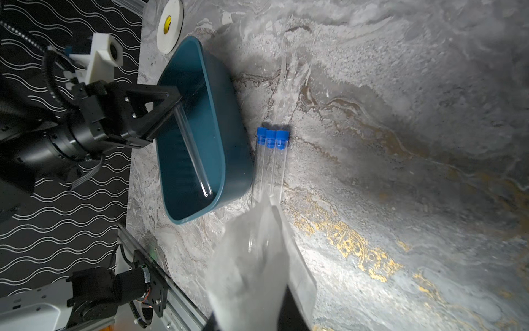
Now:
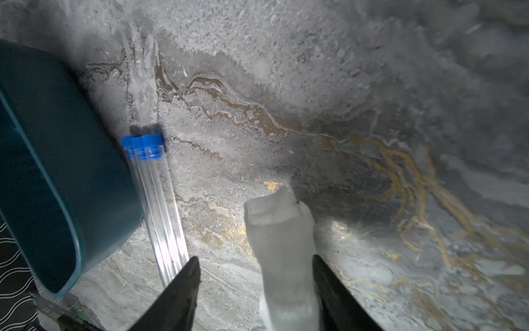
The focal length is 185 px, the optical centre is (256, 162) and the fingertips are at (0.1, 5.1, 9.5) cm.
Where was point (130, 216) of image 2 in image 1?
[237, 188]
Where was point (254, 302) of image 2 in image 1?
[328, 293]
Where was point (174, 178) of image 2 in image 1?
[287, 168]
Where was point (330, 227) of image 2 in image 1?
[436, 246]
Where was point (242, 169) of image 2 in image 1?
[356, 175]
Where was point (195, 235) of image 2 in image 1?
[289, 218]
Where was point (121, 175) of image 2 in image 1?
[244, 154]
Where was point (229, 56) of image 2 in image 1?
[373, 90]
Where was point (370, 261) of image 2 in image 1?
[475, 291]
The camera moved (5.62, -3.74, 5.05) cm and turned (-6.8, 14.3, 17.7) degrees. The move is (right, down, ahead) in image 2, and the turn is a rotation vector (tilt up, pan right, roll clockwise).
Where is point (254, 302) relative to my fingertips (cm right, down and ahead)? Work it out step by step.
In image 1: (328, 293)
Lens distortion: small
Corrected for the turn = (328, 293) rotated by (6.8, -14.3, -17.7) degrees = (304, 237)
Shift in y = 237 - 302 = -65 px
Pixels from centre = 237 - 162 = 75 px
Depth = (focal length · move down - pixels from centre · move ahead) / shift = (185 · (-3.74) - 75 · 5.05) / (-65) = (-691.9 - 378.75) / (-65) = -1070.65 / (-65) = 16.5 cm
Right of the camera ≈ -0.2 cm
Down from the camera ≈ 11.7 cm
From the fingertips = (right, down, depth) - fingertips = (-0.2, 11.7, 16.5) - (0.1, 5.1, 9.5) = (-0.3, 6.6, 7.0) cm
If I closed now, would that point be between the fingertips? no
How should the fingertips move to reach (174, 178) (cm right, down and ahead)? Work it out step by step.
In image 1: (287, 168)
Lens distortion: small
Corrected for the turn = (287, 168) rotated by (6.8, -14.3, -17.7) degrees = (238, 144)
Shift in x = 238 - 174 = 64 px
Pixels from centre = 238 - 256 = -18 px
Depth = (focal length · move right - pixels from centre · move ahead) / shift = (185 · 5.62 - (-18) · 5.05) / 64 = (1039.7 - (-90.9)) / 64 = 1130.6 / 64 = 17.7 cm
Right of the camera = (x - centre x) · depth / focal length = (174 - 256) · 17.7 / 185 = -7.8 cm
Down from the camera = (y - centre y) · depth / focal length = (178 - 162) · 17.7 / 185 = 1.5 cm
From the fingertips = (right, down, depth) - fingertips = (-7.8, 1.5, 17.7) - (0.1, 5.1, 9.5) = (-7.9, -3.6, 8.2) cm
If I closed now, would that point be between the fingertips? no
